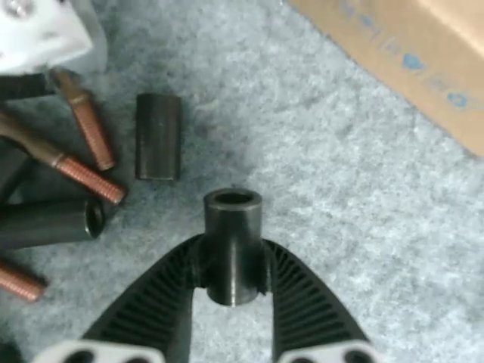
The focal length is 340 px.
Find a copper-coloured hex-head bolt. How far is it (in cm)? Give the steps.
Pixel: (79, 100)
Edges: (64, 71), (111, 167)
Apparent span = sqrt((111 - 64)**2 + (167 - 71)**2) = 107 px
Actual span ~ 4.2 cm
Distance = focal length * actual span / apparent span = 340 * 4.2 / 107 = 13.3 cm
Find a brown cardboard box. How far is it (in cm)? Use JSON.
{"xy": [422, 45], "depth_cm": 11.4}
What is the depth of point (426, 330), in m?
0.148
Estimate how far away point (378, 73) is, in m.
0.145
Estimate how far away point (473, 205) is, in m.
0.151
